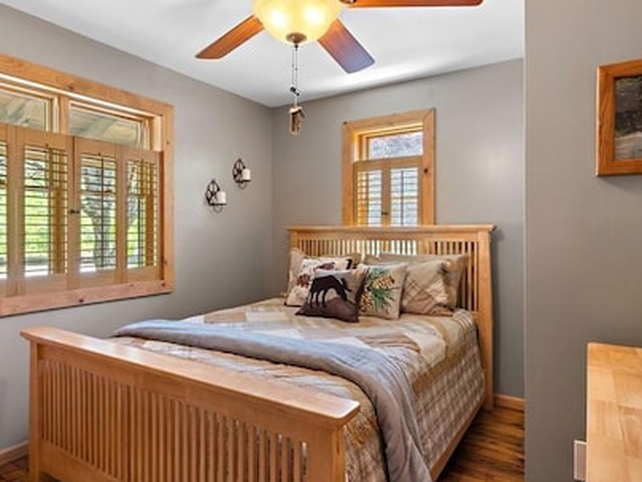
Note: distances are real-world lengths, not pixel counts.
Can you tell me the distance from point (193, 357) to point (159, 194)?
69.1 inches

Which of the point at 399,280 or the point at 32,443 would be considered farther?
the point at 399,280

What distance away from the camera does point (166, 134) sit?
10.8ft

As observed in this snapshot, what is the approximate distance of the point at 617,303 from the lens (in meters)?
1.36

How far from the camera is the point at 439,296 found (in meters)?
2.98

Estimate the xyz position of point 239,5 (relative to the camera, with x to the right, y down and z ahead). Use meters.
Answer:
(-0.46, -1.31, 2.39)

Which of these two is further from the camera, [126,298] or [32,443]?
[126,298]

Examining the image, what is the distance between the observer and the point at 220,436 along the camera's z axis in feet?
4.82

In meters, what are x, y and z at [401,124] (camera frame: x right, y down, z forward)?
(0.67, -0.98, 3.66)

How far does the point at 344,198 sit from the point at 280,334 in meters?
1.82

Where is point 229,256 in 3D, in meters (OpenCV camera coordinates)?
(-0.85, 0.14, 3.95)

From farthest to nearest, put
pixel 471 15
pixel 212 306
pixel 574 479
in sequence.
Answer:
pixel 212 306
pixel 471 15
pixel 574 479

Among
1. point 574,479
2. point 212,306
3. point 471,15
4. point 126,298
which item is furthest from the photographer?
point 212,306

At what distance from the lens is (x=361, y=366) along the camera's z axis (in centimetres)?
175

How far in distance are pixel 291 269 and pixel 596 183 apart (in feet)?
8.60

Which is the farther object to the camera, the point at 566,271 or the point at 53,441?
the point at 53,441

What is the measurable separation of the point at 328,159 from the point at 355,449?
2.95 m

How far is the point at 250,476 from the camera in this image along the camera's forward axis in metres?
1.40

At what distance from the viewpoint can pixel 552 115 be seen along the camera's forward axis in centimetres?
143

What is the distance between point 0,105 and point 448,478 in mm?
3269

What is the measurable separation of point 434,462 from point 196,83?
321cm

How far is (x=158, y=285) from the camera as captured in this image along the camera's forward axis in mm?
3259

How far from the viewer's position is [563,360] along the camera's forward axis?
4.74 ft
